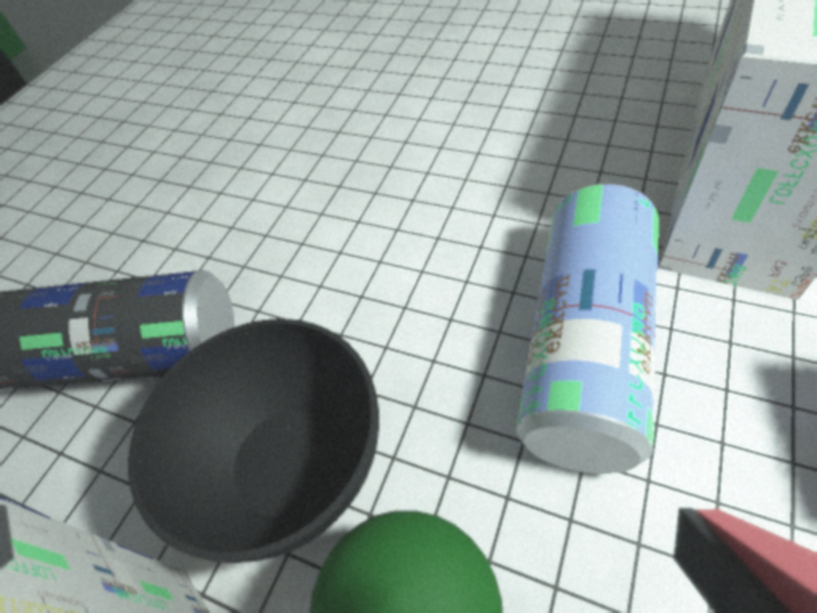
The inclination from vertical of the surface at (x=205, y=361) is 9°.
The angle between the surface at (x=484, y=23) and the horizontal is 0°.
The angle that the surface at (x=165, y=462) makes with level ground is 68°.
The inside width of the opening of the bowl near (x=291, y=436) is 0.097 m.
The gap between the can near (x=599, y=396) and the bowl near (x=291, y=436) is 0.057 m.
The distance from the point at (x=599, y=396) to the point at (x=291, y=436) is 0.144 m.
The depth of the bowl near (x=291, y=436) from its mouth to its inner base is 0.044 m.
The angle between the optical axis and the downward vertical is 36°.
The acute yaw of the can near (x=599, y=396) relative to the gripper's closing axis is 74°.
